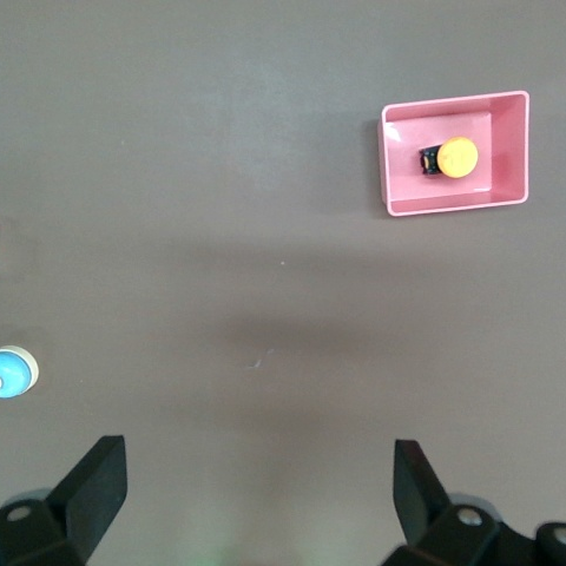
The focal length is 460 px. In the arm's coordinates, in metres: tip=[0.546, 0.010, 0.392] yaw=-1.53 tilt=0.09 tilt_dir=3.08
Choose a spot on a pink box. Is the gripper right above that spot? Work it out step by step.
Pink box: at (458, 205)
Going straight down, the gripper lands at: (284, 265)
Offset right in the image ≈ 0.186 m
Offset up in the image ≈ 0.071 m
Image right, in the arm's axes = (cos(yaw), sin(yaw)) = (cos(-1.53), sin(-1.53)) = (0.041, -0.999)
Image up, in the arm's axes = (-sin(yaw), cos(yaw)) = (0.999, 0.041)
Move = offset right × image right + offset up × image up = 0.186 × (0.041, -0.999) + 0.071 × (0.999, 0.041) = (0.079, -0.183) m
Goal = tip + move = (0.546, 0.010) + (0.079, -0.183) = (0.625, -0.173) m
Length of the move = √(0.079² + (-0.183)²) = 0.199 m
Lined up (within 0.02 m)? 0.199 ≥ 0.02, so no
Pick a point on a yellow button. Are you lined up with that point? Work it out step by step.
Yellow button: at (458, 156)
Going straight down, the gripper lands at: (284, 265)
Offset right in the image ≈ 0.174 m
Offset up in the image ≈ 0.120 m
Image right, in the arm's axes = (cos(yaw), sin(yaw)) = (cos(-1.53), sin(-1.53)) = (0.041, -0.999)
Image up, in the arm's axes = (-sin(yaw), cos(yaw)) = (0.999, 0.041)
Move = offset right × image right + offset up × image up = 0.174 × (0.041, -0.999) + 0.120 × (0.999, 0.041) = (0.127, -0.169) m
Goal = tip + move = (0.546, 0.010) + (0.127, -0.169) = (0.673, -0.159) m
Length of the move = √(0.127² + (-0.169)²) = 0.211 m
Lined up (within 0.02 m)? 0.211 ≥ 0.02, so no
